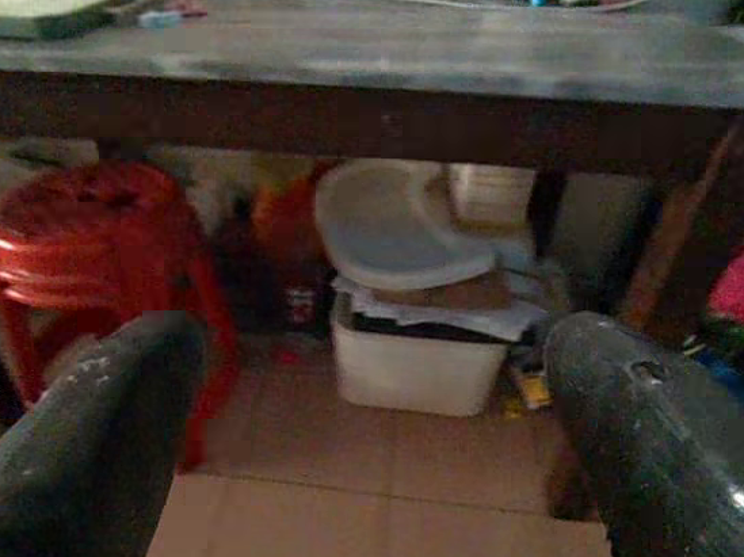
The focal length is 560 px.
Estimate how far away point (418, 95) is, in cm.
49.2
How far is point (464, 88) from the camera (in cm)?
47.1
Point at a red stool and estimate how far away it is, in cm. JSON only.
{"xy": [98, 243], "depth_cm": 70.9}
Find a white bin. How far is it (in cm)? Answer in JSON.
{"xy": [420, 374], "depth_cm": 96.1}
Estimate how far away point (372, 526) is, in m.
0.870
